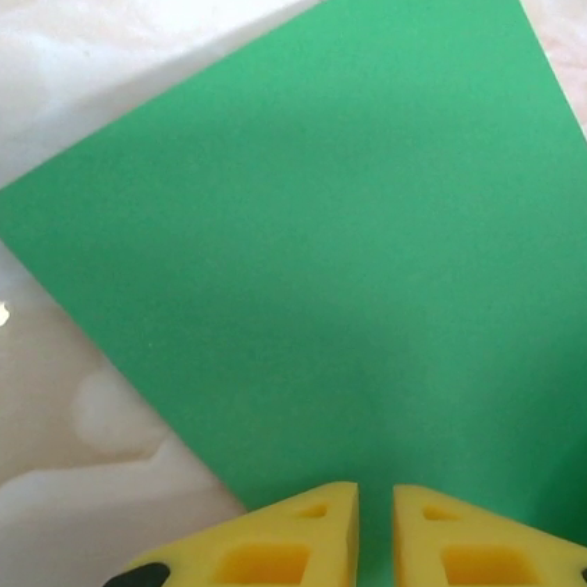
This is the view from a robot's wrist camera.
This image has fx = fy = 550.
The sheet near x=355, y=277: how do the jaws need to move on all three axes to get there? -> Left by 0.4 cm / up by 3.7 cm / forward by 1.5 cm.
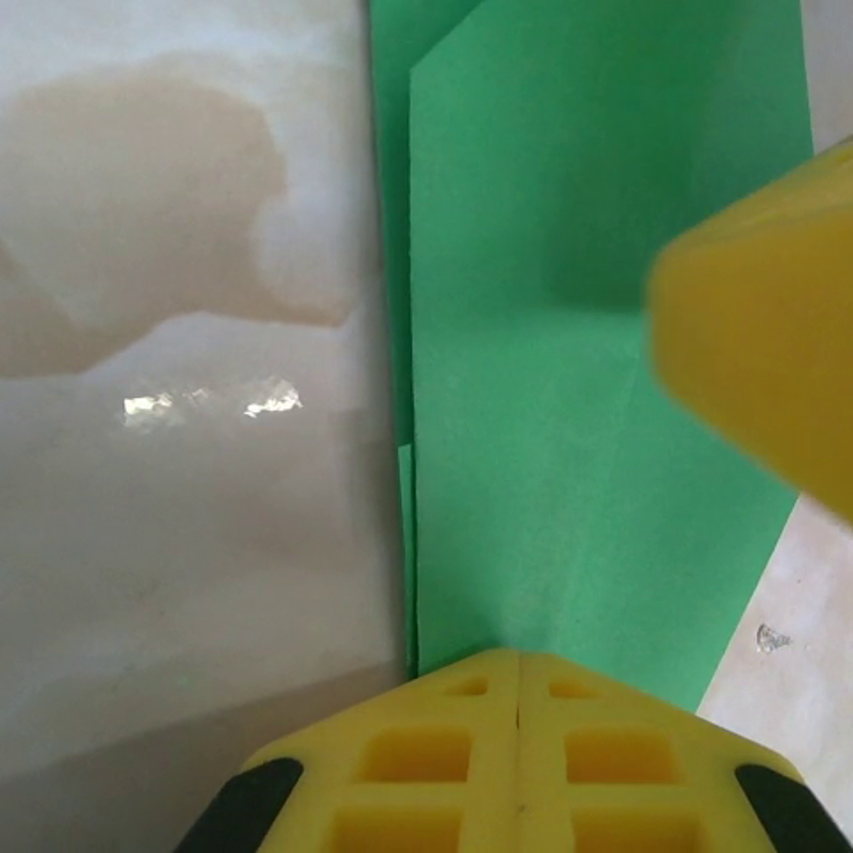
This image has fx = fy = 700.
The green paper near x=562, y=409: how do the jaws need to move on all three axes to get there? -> Right by 0.6 cm / up by 3.1 cm / forward by 2.1 cm.
